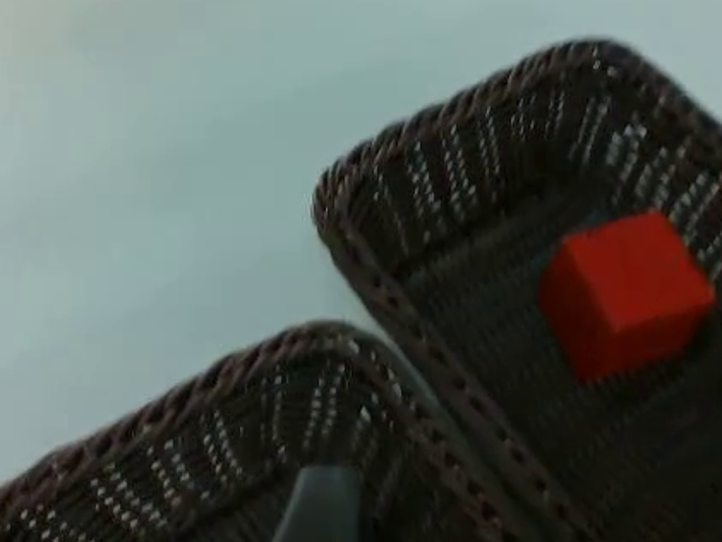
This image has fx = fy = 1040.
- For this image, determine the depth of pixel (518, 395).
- approx. 47.9 centimetres
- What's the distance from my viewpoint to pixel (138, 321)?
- approx. 49.8 centimetres
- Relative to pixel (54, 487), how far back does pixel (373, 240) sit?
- approx. 9.8 centimetres
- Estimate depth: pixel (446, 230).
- approx. 51.9 centimetres
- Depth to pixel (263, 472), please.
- approx. 45.1 centimetres
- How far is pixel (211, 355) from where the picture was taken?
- approx. 49.2 centimetres
